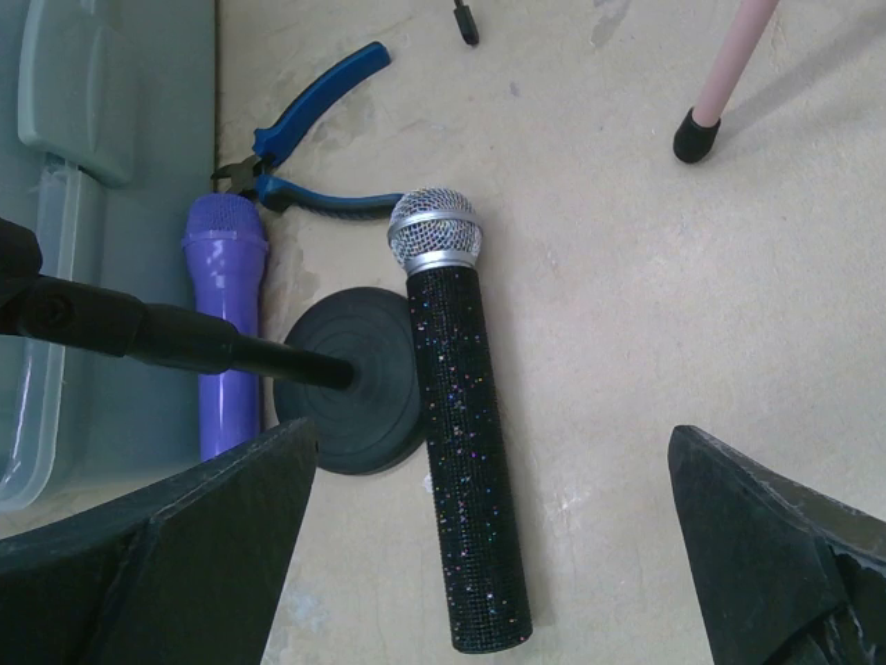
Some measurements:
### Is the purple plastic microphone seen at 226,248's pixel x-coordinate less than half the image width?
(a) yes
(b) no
(a) yes

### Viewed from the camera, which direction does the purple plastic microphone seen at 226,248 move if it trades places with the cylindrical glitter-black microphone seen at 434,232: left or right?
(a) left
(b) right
(b) right

